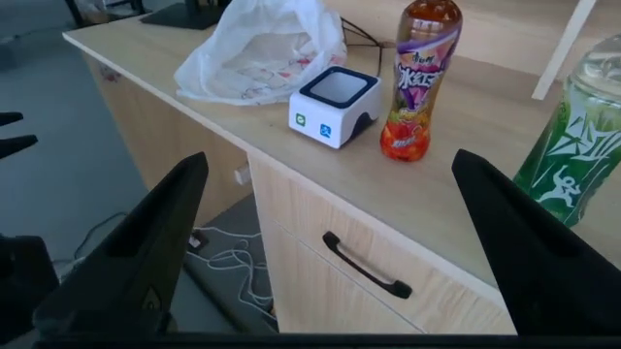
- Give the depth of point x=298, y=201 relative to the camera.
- Maybe 17.5 inches.
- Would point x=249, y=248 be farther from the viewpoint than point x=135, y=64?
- yes
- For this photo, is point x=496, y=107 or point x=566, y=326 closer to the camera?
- Point x=566, y=326.
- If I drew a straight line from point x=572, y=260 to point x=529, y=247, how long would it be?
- Roughly 0.4 inches in a straight line.
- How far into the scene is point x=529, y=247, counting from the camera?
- Its depth is about 3.2 inches.
